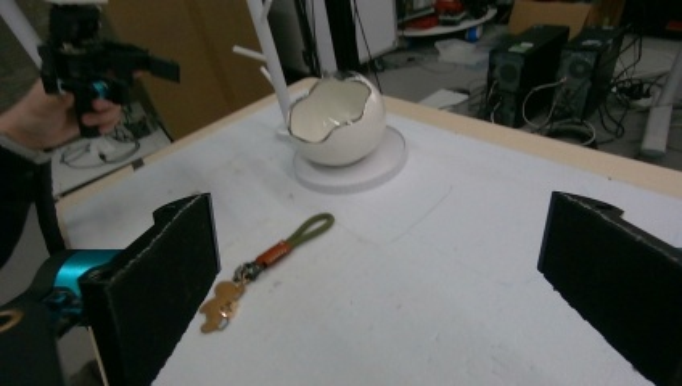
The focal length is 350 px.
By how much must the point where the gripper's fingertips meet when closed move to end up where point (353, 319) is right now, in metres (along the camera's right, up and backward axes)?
(0.002, -0.108, -0.202)

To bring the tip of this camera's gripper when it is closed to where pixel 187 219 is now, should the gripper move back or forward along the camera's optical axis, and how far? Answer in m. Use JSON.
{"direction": "back", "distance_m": 0.031}

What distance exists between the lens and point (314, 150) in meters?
0.446

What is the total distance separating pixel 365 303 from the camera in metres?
0.325

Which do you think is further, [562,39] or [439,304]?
[562,39]

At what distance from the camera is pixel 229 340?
320 mm

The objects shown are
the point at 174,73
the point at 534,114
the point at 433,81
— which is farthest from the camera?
the point at 433,81

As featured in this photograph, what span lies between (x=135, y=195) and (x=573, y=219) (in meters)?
0.613

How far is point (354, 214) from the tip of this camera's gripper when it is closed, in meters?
0.311

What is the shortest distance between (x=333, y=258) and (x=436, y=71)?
2264mm

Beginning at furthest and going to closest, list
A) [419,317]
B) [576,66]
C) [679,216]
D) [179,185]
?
[576,66] > [179,185] > [679,216] > [419,317]

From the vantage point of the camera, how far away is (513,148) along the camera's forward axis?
0.482 metres

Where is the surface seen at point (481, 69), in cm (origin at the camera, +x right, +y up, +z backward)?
(90.1, 78.3, -222.3)

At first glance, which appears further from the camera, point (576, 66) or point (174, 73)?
point (576, 66)

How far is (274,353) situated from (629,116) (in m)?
1.854

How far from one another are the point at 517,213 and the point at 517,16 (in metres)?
2.355

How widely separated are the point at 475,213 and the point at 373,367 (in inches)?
7.99

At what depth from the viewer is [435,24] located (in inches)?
107.94

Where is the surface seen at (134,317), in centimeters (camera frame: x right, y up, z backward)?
(-3.7, -2.3, -6.2)

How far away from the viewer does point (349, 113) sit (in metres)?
0.502

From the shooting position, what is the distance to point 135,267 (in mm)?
63

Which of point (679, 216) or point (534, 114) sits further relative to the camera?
point (534, 114)

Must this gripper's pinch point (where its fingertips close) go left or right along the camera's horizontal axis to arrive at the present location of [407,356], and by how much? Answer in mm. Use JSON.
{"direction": "right", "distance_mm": 45}

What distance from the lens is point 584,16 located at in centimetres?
192.0

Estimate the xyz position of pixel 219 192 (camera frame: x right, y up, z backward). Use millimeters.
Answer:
(-179, 0, -519)

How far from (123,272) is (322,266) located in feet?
1.036

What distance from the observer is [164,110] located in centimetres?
170.7
